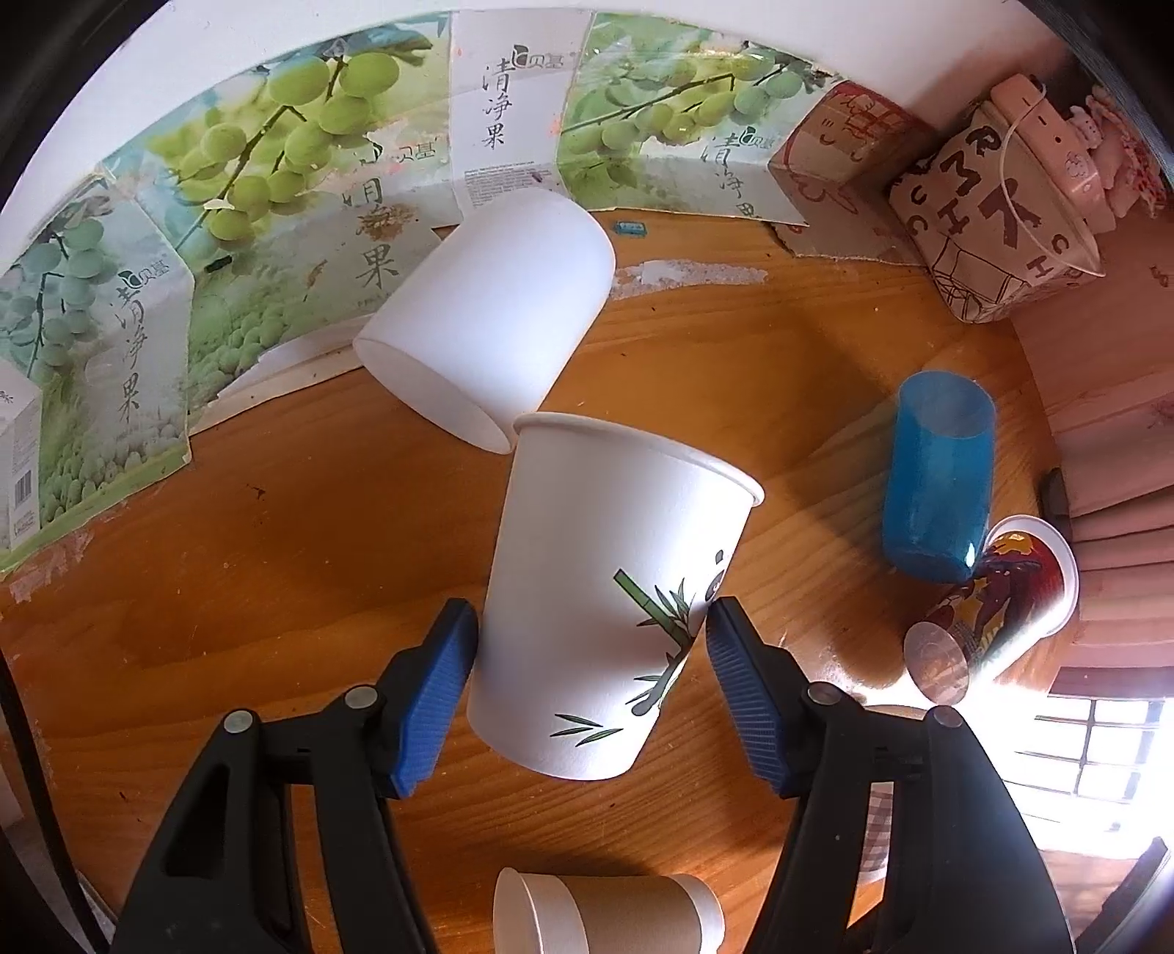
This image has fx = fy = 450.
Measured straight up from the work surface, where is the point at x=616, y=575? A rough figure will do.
approximately 3 in
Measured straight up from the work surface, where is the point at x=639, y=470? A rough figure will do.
approximately 3 in
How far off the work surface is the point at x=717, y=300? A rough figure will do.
approximately 0 in
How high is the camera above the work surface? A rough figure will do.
approximately 7 in
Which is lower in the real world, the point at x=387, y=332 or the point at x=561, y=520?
the point at x=387, y=332
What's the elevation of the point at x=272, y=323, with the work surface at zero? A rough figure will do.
approximately 0 in
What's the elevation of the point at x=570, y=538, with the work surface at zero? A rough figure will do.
approximately 3 in
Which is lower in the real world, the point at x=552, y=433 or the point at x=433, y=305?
the point at x=433, y=305
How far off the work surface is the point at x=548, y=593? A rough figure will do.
approximately 3 in
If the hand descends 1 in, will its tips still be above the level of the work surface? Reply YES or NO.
YES
